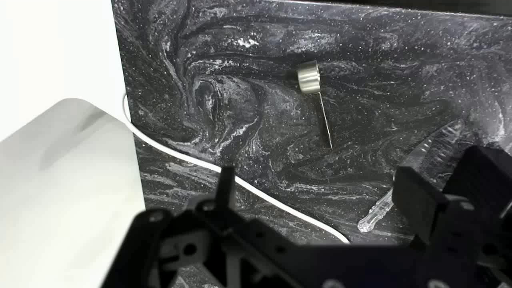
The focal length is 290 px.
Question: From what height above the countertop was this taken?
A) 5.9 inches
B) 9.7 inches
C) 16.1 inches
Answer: C)

